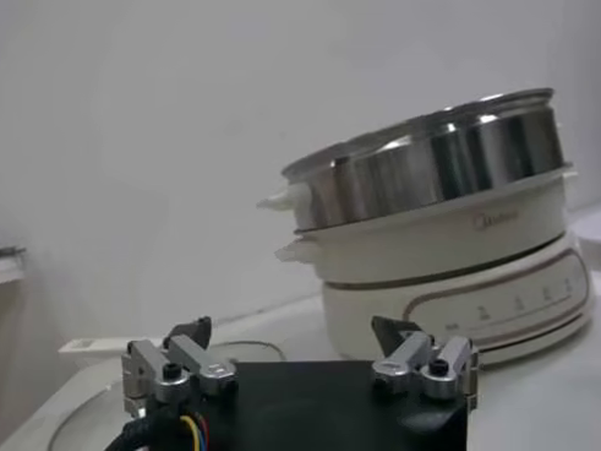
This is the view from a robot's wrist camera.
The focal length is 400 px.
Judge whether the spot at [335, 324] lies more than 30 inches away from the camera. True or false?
false

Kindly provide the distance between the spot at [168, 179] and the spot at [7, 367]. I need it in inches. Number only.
18.9

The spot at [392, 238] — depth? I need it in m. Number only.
0.368

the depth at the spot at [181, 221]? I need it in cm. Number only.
76.4

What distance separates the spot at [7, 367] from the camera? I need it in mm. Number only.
732

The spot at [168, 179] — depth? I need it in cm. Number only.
75.5

